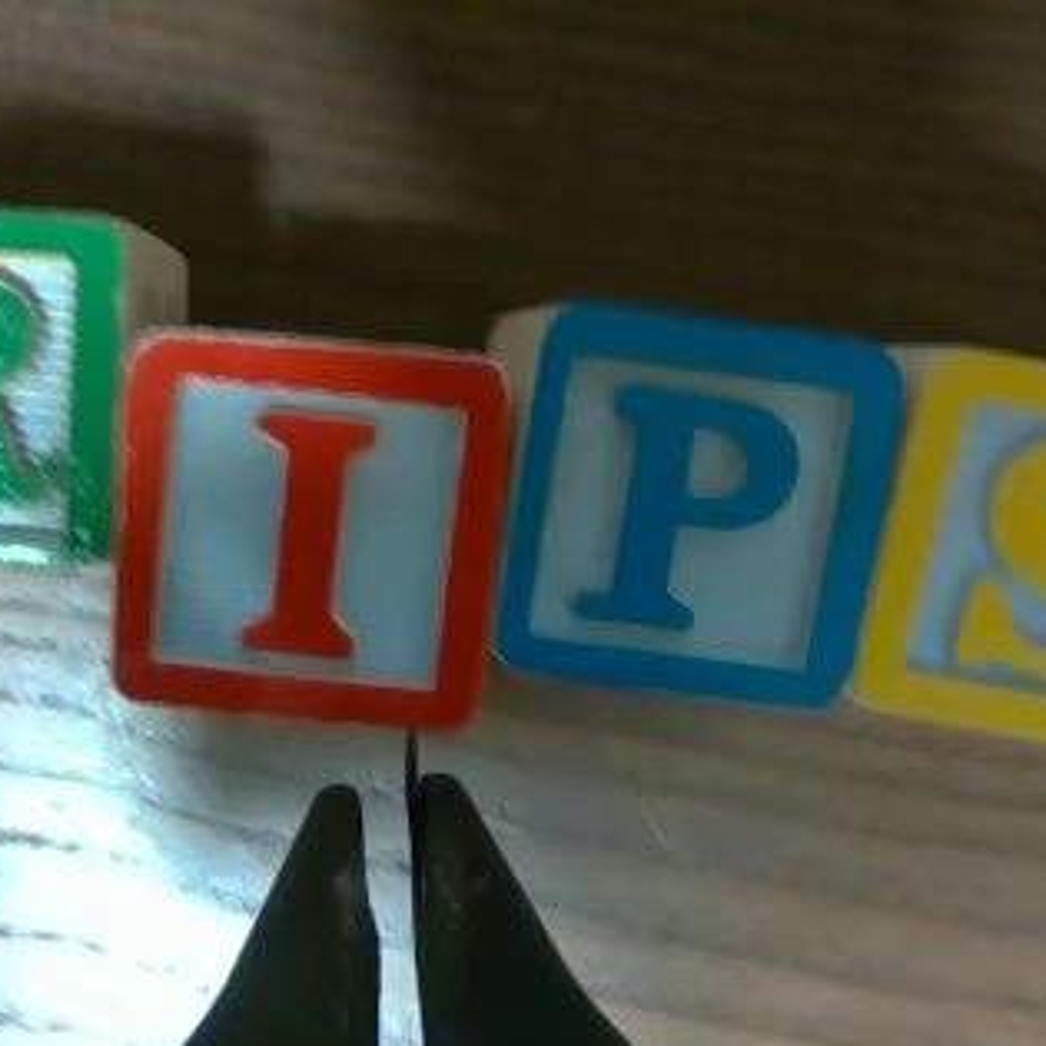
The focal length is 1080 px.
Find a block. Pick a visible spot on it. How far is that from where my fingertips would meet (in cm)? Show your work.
Where the fingertips would meet: at (363, 883), depth ≈ 9.5 cm
Block: at (313, 446), depth ≈ 8.2 cm
Ahead = object depth - fingertip depth = 8.2 - 9.5 = -1.3 cm
Right of the fingertips ≈ -0.4 cm
Down from the fingertips ≈ -3.8 cm
Straight-line distance = √(ahead² + right² + down²) = √((-1.3)² + (-0.4)² + (-3.8)²) = 4.0 cm
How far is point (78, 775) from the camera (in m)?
0.118
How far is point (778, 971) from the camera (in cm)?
12.1
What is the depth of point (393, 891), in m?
0.074
